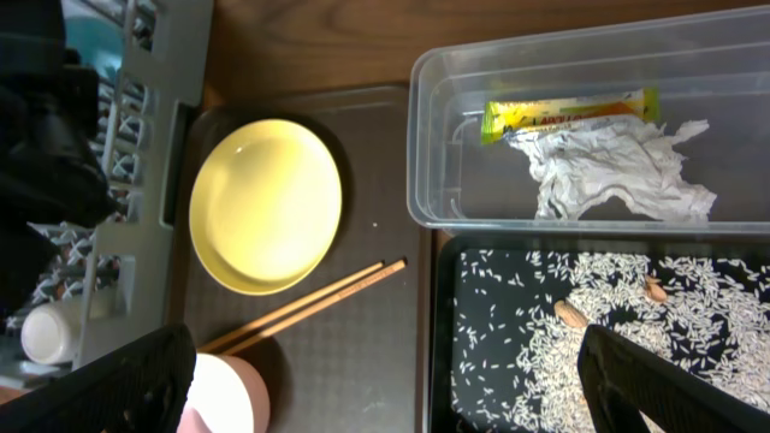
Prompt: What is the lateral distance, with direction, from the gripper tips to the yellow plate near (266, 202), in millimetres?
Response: 128 millimetres to the left.

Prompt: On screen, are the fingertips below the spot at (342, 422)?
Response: No.

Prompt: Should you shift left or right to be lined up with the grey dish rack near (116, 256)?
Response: Left.

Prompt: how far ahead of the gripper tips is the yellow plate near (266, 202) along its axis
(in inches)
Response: 12.7 inches.

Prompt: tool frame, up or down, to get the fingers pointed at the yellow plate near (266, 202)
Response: Down.

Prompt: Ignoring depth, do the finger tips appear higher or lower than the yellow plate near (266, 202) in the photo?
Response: Lower.

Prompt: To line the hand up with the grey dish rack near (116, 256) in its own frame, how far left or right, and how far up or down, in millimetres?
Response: 275 millimetres to the left, then 133 millimetres down.

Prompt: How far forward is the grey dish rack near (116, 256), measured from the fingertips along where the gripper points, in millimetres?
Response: 270 millimetres.

